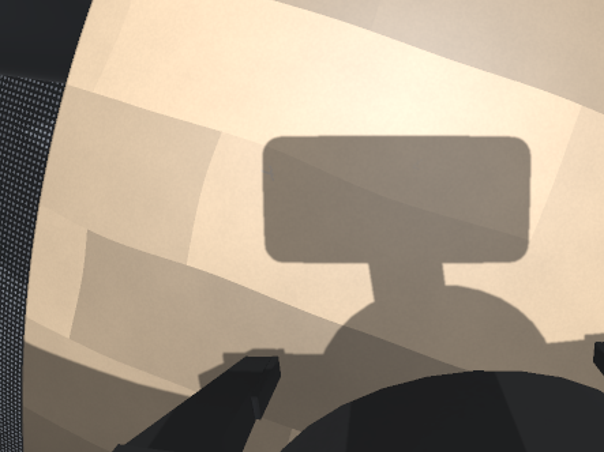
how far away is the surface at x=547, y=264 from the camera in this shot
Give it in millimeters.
112 millimeters
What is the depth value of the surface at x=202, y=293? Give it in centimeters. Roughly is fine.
13 centimeters
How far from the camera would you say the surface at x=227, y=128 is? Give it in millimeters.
120 millimeters
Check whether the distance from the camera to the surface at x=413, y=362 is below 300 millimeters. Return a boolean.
true
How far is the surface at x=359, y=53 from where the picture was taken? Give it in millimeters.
112 millimeters
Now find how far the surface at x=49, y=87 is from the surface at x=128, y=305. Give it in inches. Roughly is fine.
44 inches
